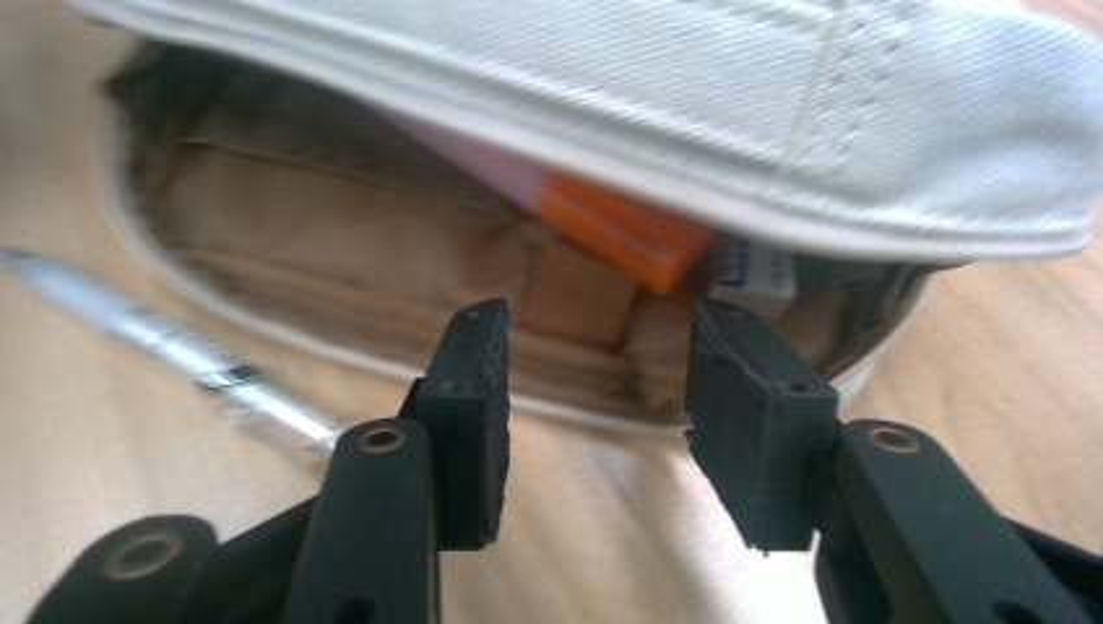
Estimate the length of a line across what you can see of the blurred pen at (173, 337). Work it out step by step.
Real size ≈ 1.0 cm
Edges: (161, 360), (181, 324)
Size in pixels = sqrt((181 - 161)^2 + (360 - 324)^2) = 41 px
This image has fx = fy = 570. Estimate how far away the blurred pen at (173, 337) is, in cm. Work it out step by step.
Distance = focal length * real size / size in pixels = 570 * 1.0 / 41 = 13.9 cm
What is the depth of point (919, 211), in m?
0.086
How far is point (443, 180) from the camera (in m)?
0.164
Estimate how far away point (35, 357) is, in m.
0.154
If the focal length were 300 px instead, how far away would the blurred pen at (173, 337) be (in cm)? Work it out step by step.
Distance = focal length * real size / size in pixels = 300 * 1.0 / 41 = 7.3 cm
